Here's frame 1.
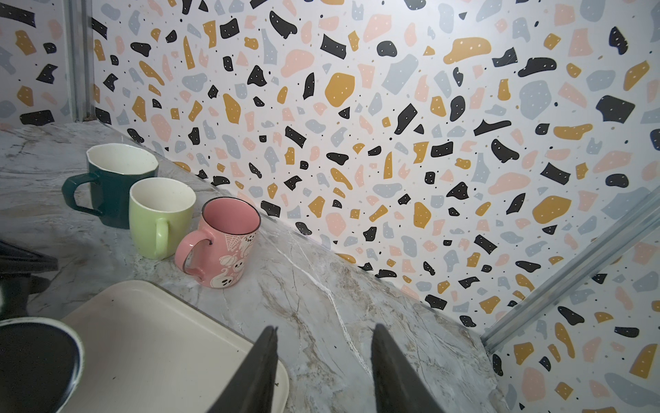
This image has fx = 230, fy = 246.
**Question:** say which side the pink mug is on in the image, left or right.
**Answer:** left

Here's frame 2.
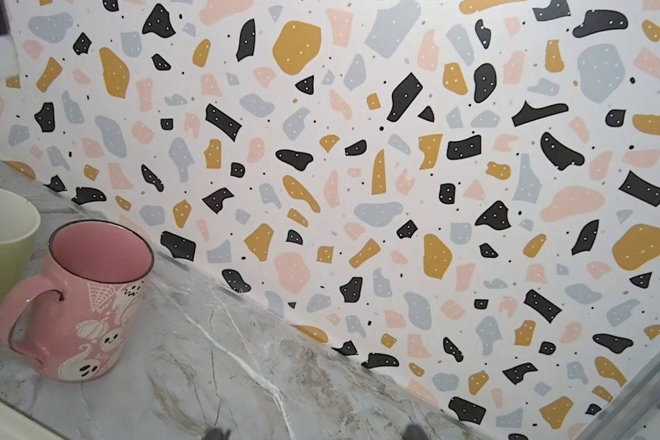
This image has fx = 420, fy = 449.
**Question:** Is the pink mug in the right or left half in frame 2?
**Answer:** left

